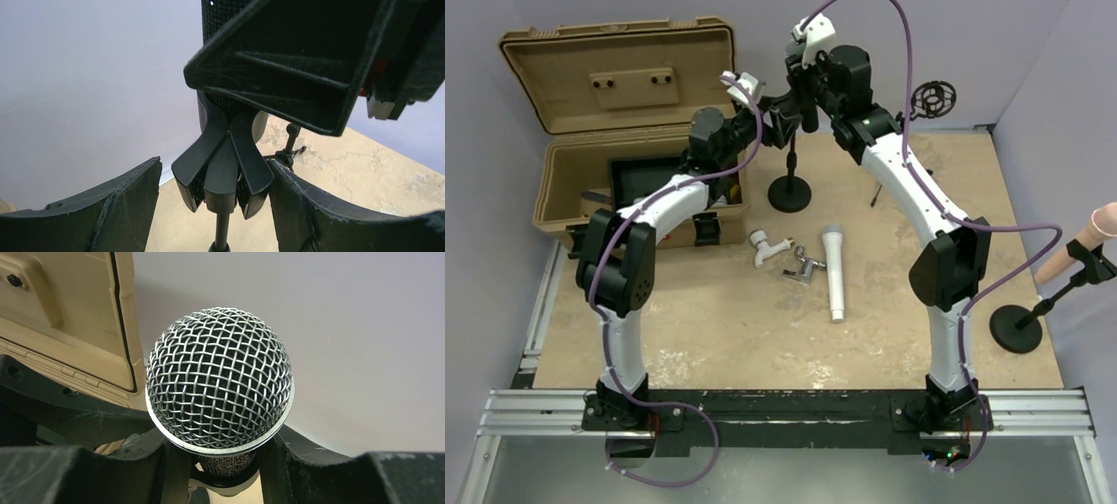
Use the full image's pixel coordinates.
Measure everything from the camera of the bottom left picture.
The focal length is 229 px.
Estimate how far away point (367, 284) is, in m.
0.23
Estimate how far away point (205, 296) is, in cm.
34.3
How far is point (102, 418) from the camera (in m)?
0.16
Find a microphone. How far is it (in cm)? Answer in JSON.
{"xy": [220, 378], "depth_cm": 7.6}
